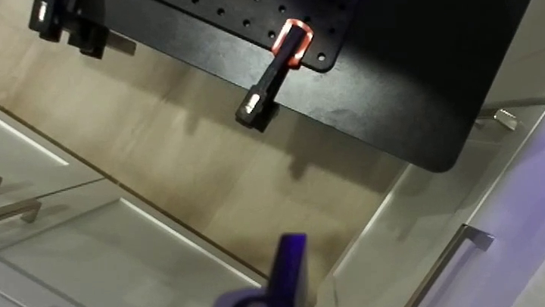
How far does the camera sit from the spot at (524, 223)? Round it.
The depth of the spot at (524, 223) is 0.44 meters.
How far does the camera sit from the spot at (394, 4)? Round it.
The depth of the spot at (394, 4) is 0.54 meters.
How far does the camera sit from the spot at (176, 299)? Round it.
The depth of the spot at (176, 299) is 0.88 meters.
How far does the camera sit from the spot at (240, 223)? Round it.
The depth of the spot at (240, 223) is 1.32 meters.
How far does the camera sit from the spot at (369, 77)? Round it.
The depth of the spot at (369, 77) is 0.54 meters.
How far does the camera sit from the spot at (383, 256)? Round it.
The depth of the spot at (383, 256) is 0.87 meters.
